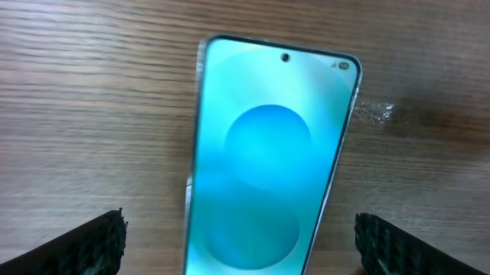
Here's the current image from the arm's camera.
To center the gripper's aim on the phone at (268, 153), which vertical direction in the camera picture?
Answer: up
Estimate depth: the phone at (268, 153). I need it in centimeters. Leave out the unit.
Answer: 11.6
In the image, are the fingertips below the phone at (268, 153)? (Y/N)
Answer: Y
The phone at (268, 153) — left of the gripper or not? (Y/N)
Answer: N
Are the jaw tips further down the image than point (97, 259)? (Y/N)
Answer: N
